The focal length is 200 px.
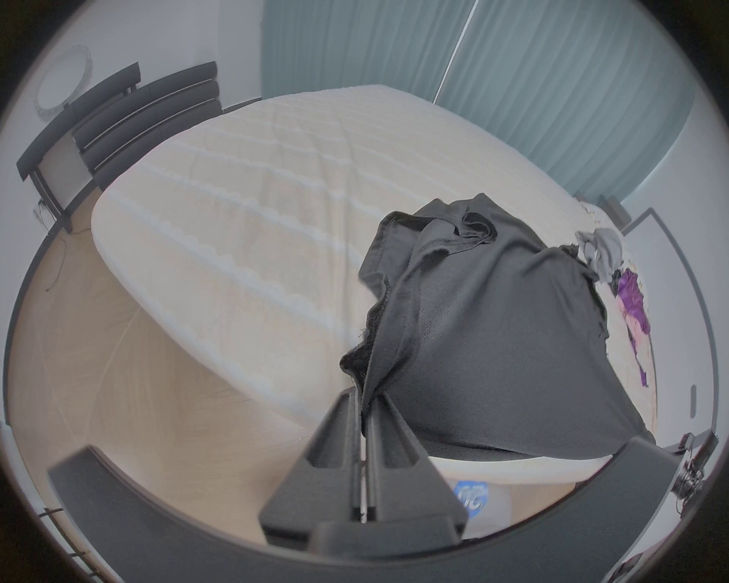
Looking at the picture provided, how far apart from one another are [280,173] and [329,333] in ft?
0.739

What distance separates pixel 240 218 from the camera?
0.188 metres

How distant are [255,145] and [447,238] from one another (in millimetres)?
339

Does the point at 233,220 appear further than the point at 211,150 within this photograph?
No

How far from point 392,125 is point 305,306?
0.513m

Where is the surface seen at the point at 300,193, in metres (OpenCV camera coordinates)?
(-0.078, -0.120, 0.221)

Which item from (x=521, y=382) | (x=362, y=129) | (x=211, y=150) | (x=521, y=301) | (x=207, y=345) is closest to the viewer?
(x=207, y=345)

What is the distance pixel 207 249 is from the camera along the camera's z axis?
0.540 ft

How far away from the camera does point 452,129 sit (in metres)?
0.555

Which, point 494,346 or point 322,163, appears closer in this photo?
point 494,346

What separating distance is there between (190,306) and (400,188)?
0.297m

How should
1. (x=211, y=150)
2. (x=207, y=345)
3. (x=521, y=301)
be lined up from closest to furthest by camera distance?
1. (x=207, y=345)
2. (x=521, y=301)
3. (x=211, y=150)

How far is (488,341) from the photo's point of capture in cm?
16.9

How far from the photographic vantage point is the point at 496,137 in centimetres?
78.6

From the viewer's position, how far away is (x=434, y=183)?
30.1 cm

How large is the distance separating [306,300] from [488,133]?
132.8 centimetres

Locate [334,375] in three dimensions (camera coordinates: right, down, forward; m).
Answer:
(-0.023, 0.065, 0.145)

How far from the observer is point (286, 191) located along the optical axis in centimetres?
21.9

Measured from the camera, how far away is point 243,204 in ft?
0.643

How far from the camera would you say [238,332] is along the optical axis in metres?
0.143

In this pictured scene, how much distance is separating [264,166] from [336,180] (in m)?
0.108

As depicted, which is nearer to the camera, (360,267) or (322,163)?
(360,267)

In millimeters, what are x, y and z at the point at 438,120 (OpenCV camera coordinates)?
(285, -651, 575)
